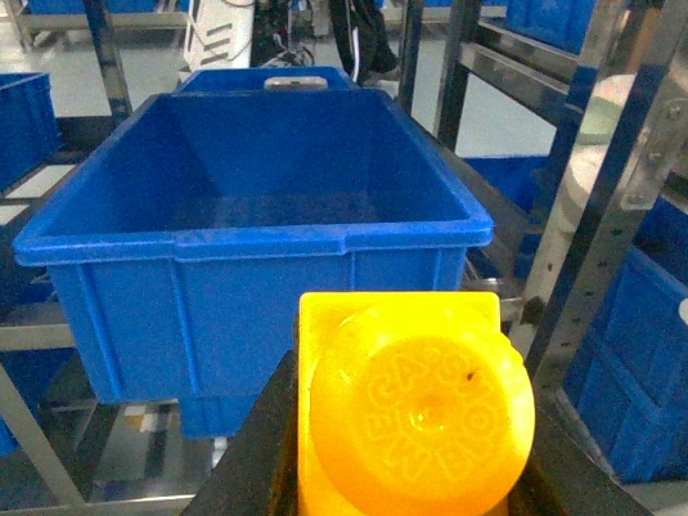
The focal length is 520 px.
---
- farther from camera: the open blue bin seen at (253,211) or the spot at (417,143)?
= open blue bin seen at (253,211)
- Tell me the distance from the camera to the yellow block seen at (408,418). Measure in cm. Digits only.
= 6.3
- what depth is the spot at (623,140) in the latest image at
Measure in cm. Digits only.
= 54.0
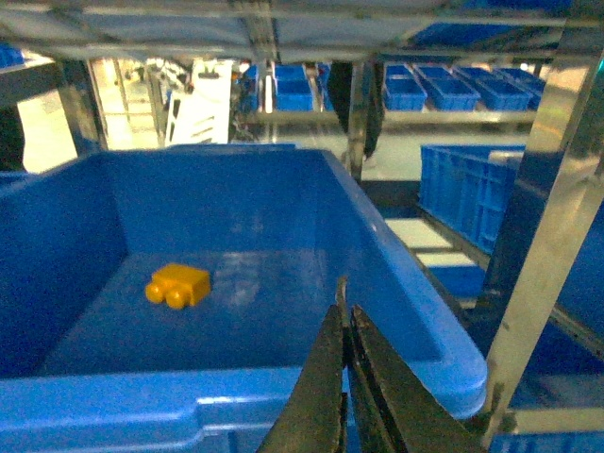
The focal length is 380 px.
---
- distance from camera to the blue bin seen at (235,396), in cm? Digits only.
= 13.4
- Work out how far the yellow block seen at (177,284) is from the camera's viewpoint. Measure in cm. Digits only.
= 48.6
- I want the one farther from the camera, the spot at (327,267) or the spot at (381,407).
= spot at (327,267)
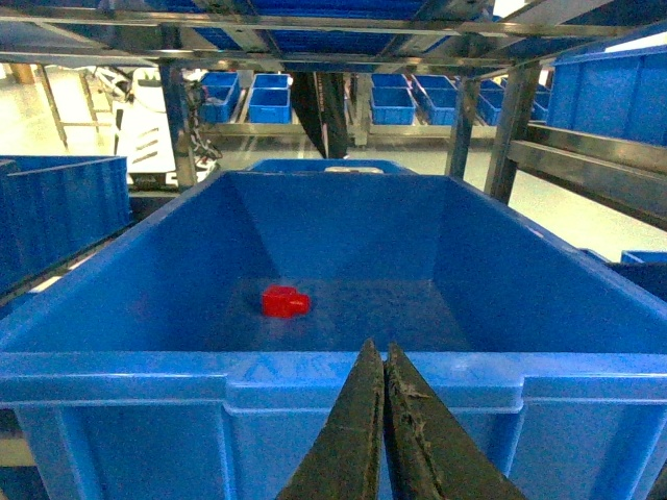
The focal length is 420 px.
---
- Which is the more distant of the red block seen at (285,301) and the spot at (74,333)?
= red block seen at (285,301)
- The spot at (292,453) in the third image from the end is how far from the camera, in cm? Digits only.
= 7.5
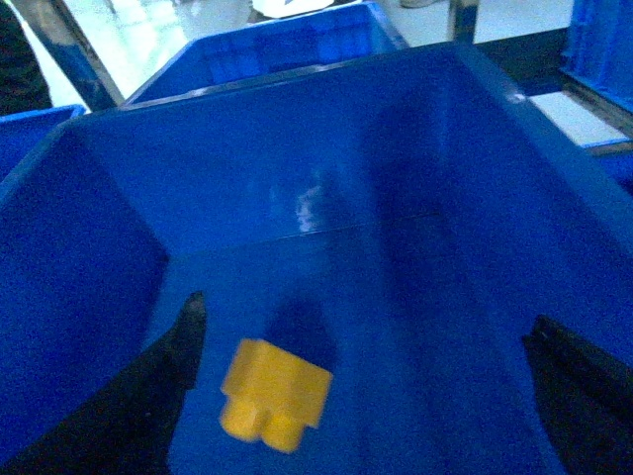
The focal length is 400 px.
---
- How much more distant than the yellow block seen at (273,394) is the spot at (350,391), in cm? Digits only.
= 6.0
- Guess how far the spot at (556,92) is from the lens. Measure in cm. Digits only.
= 74.7
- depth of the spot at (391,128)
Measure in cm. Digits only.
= 35.7
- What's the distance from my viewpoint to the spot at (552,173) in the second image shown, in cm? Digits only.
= 23.6
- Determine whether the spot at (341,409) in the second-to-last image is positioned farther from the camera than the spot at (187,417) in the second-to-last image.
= no
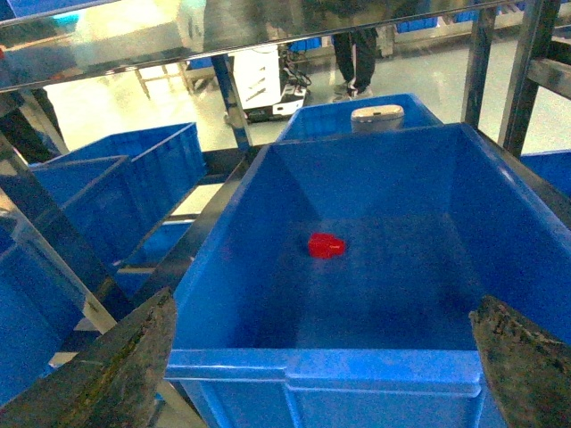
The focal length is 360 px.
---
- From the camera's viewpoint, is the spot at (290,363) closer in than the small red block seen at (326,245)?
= yes
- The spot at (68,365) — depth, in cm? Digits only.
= 6.8
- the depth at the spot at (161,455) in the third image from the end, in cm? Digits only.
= 19.3
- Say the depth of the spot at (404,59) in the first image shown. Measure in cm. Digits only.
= 113.4
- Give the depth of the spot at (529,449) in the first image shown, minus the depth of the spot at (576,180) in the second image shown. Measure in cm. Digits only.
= -16.5
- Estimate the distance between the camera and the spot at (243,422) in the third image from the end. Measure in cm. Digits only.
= 18.2
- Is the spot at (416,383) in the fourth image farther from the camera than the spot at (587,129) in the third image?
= no
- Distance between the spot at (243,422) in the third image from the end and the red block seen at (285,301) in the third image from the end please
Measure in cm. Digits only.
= 37.2
